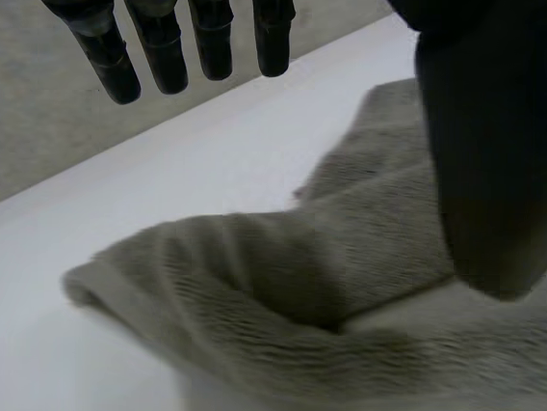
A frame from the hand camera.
Pixel (44, 17) and pixel (239, 5): which is further from the camera?

Pixel (239, 5) is the farther one.

From the camera, how far is pixel (82, 168)?

About 64 cm from the camera.

Checking: how far is pixel (82, 168) from pixel (389, 38)?

About 59 cm, straight-line.

Distance of pixel (6, 214) from the lens?

58 cm from the camera.

